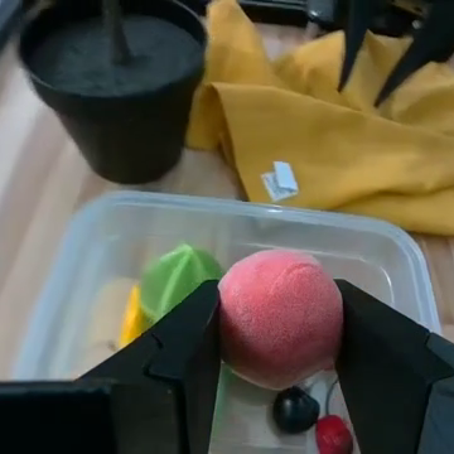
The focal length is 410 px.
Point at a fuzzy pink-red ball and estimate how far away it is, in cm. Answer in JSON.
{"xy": [279, 313], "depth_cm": 8.6}
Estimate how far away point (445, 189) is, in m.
0.318
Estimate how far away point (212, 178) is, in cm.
32.7
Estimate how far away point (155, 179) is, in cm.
32.2
